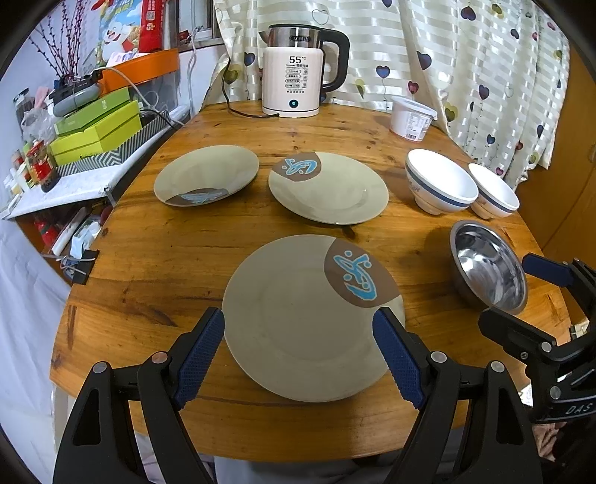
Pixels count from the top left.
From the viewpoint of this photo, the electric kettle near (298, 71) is 15 inches away.
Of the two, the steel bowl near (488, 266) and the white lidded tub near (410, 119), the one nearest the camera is the steel bowl.
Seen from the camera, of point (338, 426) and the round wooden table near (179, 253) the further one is the round wooden table near (179, 253).
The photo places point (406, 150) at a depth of 16 inches.
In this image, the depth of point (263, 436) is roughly 5 inches.
